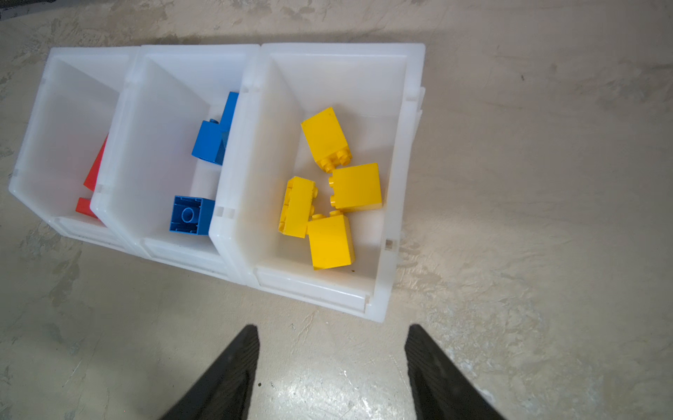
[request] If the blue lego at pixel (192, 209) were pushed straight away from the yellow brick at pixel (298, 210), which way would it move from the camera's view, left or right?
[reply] left
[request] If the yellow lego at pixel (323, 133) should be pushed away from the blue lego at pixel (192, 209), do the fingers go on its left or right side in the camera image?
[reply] left
